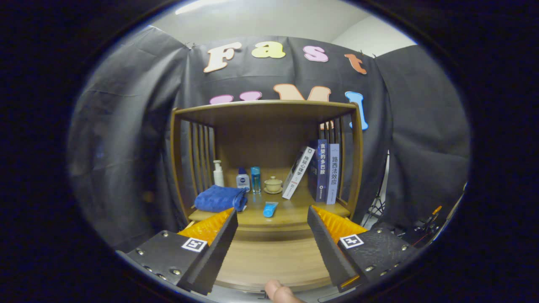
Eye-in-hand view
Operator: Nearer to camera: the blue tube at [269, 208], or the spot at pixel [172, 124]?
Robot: The spot at pixel [172, 124]
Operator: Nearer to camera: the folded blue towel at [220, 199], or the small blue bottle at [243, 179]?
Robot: The folded blue towel
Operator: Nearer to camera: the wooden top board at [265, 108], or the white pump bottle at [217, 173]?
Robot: The wooden top board
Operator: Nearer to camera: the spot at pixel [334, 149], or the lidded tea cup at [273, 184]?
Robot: The spot at pixel [334, 149]
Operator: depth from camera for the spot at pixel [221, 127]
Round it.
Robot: 65 centimeters
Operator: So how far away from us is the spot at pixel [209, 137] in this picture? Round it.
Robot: 60 centimeters
